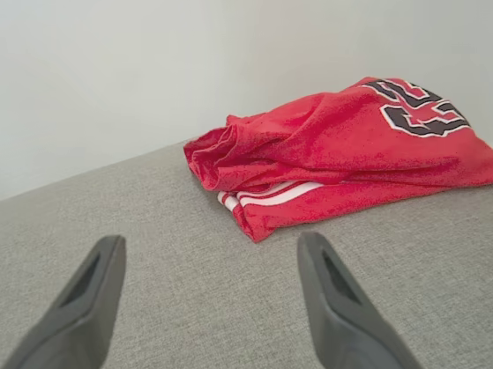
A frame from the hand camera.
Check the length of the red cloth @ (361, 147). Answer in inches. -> 8 inches.
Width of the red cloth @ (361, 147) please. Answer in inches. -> 3 inches.
